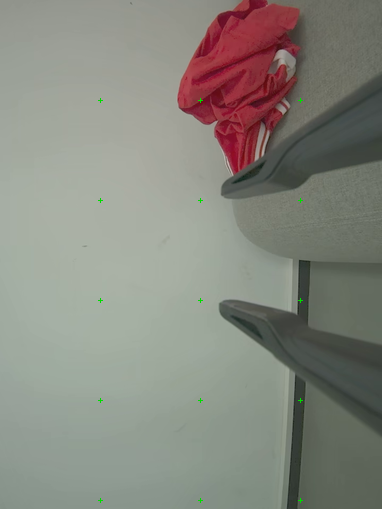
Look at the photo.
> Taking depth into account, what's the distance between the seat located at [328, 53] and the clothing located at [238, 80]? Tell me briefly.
About 9.9 cm.
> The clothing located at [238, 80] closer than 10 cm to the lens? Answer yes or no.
no
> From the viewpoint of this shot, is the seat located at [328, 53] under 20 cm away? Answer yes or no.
no
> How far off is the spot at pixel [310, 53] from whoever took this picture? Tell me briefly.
About 27.3 cm.
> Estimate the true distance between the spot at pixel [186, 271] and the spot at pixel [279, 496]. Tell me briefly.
About 70.0 cm apart.
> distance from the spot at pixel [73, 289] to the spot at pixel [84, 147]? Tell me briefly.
Somewhere around 28.7 cm.
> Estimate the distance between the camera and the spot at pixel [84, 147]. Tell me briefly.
Roughly 53.1 cm from the viewpoint.
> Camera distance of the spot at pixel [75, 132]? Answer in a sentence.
That's 52.4 cm.
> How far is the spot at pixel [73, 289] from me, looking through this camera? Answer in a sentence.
I'd say 52.9 cm.
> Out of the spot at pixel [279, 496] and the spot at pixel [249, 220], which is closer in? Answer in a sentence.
The spot at pixel [249, 220] is the nearer one.
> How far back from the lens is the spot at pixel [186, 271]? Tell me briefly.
Around 60.8 cm.
